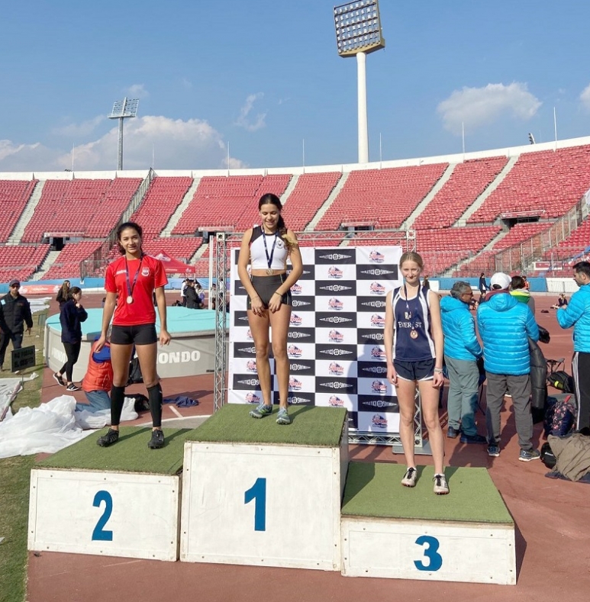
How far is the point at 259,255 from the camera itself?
3880mm

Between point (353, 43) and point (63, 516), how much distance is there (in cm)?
4997

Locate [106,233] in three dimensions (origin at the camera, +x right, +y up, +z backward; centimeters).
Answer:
(-1661, 592, -4208)

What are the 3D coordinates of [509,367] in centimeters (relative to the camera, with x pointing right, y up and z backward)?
(216, -67, -481)

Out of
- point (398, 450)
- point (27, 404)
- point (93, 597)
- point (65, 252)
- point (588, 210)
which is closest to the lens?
point (93, 597)

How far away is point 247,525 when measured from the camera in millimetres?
3150

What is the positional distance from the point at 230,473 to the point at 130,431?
1452mm

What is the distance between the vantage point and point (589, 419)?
16.1ft

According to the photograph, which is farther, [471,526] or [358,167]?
[358,167]

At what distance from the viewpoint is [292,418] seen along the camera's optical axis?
152 inches

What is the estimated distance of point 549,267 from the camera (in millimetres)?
26670

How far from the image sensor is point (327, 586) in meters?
2.92

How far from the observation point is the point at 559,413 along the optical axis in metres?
5.12

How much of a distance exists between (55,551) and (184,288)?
45.6 feet

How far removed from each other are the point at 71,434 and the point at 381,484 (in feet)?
12.3

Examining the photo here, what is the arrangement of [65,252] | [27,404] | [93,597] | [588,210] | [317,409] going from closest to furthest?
1. [93,597]
2. [317,409]
3. [27,404]
4. [588,210]
5. [65,252]

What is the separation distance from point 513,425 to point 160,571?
4.85m

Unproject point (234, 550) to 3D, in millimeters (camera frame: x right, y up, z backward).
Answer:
(-400, -1655, -3162)

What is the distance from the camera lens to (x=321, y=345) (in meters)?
5.83

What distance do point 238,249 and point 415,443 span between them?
305 cm

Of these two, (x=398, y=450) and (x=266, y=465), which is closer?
(x=266, y=465)

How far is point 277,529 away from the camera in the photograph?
3134mm

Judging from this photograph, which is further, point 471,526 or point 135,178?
point 135,178
